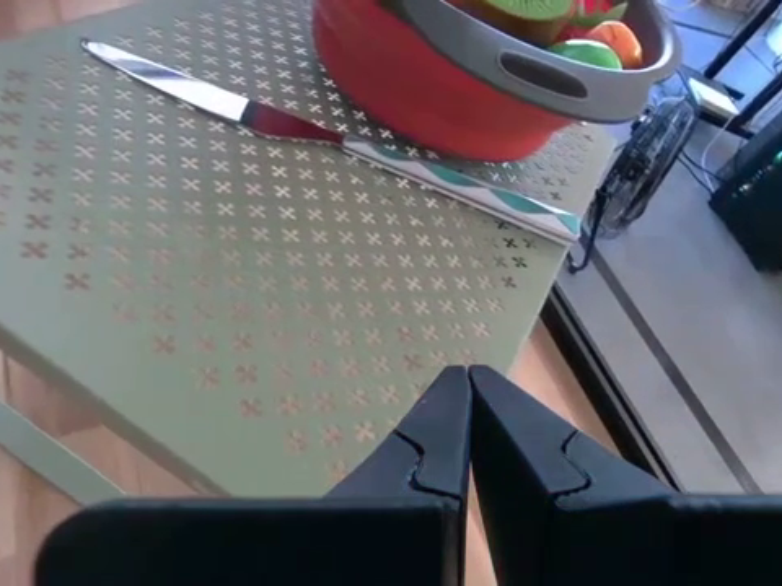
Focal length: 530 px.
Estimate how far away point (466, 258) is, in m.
0.228
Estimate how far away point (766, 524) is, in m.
0.035
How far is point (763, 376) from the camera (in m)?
2.035
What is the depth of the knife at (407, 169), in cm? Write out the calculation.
True size ~ 22.3 cm
Edge pixels: (93, 56), (579, 232)
Apparent size = sqrt((579 - 93)**2 + (232 - 56)**2) = 517 px
Depth = focal length * true size / apparent size = 530 * 22.3 / 517 = 22.9 cm
